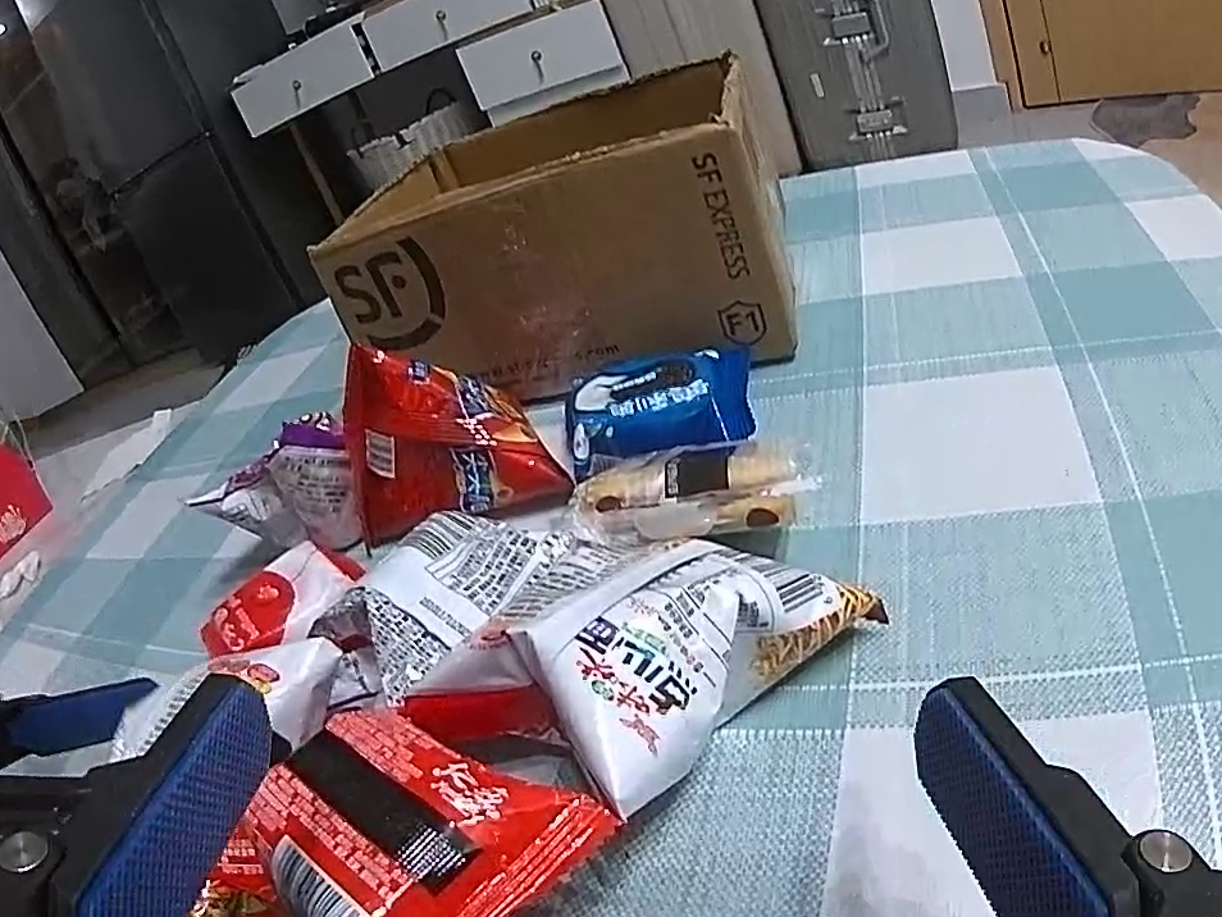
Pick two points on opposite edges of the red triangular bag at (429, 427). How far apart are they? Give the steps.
Actual span ≈ 7.5 cm
Edge pixels: (347, 448), (515, 406)
Apparent span = √((515 − 347)² + (448 − 406)²) = 173 px
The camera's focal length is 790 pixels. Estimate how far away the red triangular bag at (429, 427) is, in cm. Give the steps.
Distance from the camera = focal length × actual span / apparent span = 790 × 7.5 / 173 = 34.2 cm
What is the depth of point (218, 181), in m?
2.204
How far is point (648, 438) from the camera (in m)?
0.311
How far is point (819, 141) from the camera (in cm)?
165.5
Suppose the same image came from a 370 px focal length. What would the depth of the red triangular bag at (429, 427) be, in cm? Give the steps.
Distance from the camera = focal length × actual span / apparent span = 370 × 7.5 / 173 = 16.0 cm
